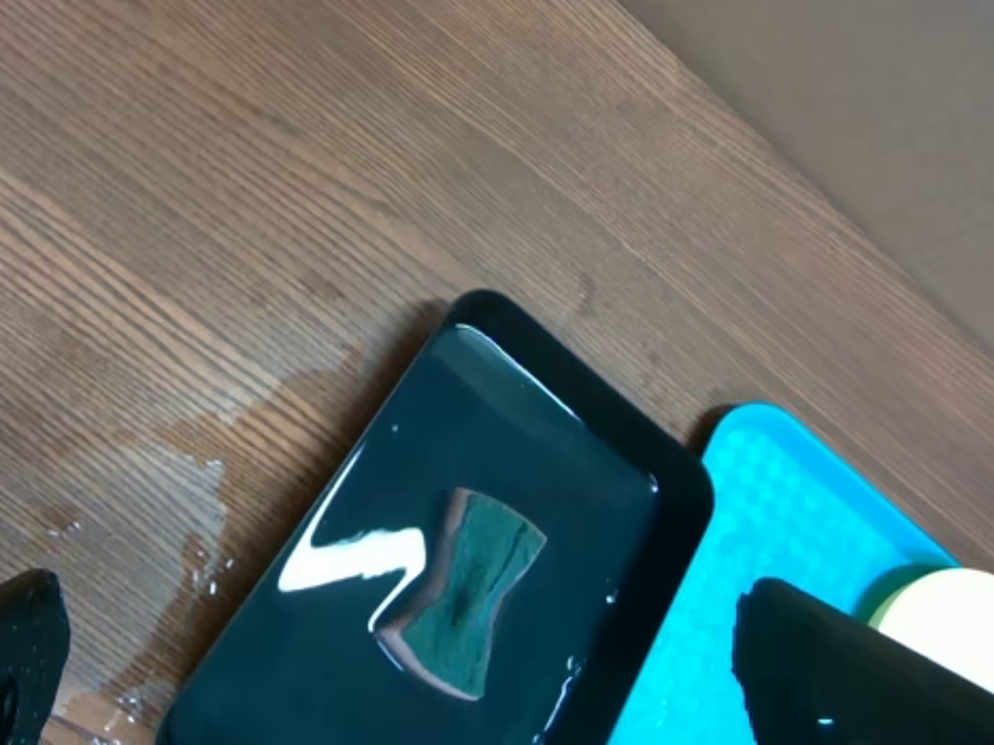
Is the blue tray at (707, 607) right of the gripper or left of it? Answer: right
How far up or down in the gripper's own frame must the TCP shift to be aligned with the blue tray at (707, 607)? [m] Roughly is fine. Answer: 0.24 m down
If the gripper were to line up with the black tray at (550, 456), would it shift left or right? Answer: right
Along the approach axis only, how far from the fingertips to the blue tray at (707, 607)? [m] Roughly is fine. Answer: 0.23 m
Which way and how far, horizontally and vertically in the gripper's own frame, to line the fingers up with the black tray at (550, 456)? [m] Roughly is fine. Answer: 0.08 m to the right, then 0.15 m down
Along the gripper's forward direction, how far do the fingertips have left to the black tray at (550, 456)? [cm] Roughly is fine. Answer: 26 cm
